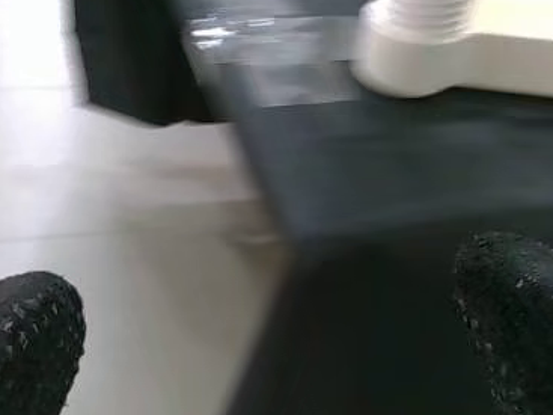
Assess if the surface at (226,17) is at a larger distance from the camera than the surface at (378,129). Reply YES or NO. YES
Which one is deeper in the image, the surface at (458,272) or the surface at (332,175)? the surface at (332,175)
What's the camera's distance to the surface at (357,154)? around 12.3 inches
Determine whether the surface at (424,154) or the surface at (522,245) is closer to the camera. the surface at (522,245)
